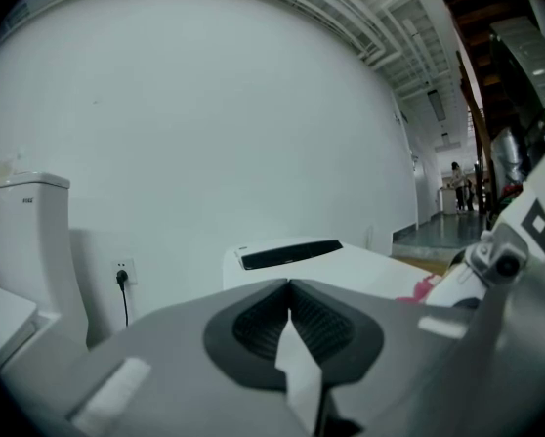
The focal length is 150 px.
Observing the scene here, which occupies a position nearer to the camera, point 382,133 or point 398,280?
point 398,280

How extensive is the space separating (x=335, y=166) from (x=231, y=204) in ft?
1.940

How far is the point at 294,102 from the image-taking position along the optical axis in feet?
2.065

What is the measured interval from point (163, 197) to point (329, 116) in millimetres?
945

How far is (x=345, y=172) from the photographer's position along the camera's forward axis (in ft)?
2.546

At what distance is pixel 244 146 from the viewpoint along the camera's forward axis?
0.534m

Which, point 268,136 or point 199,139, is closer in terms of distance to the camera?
point 199,139

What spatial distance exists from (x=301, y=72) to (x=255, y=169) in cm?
75.0

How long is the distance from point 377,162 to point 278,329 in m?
1.314

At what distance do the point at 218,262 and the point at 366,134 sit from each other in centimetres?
129.8

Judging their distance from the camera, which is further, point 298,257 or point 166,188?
point 166,188

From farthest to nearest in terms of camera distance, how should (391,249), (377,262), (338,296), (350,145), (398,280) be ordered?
1. (391,249)
2. (350,145)
3. (377,262)
4. (398,280)
5. (338,296)

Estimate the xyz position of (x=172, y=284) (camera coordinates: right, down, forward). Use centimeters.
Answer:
(-33.9, 22.5, 43.8)

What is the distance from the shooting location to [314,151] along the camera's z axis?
0.677 m

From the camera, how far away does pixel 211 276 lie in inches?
19.39

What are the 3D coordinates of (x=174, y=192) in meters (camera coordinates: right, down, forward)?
(-0.325, -0.081, 0.440)

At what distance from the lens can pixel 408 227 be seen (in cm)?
125.0

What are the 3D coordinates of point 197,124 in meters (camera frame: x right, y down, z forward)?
(-0.283, -0.338, 0.455)

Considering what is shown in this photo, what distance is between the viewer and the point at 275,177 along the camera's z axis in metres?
0.590

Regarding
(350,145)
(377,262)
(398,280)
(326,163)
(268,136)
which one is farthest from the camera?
(350,145)

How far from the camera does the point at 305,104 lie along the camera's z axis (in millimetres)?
658

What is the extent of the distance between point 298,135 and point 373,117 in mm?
1025

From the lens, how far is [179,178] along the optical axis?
444 millimetres
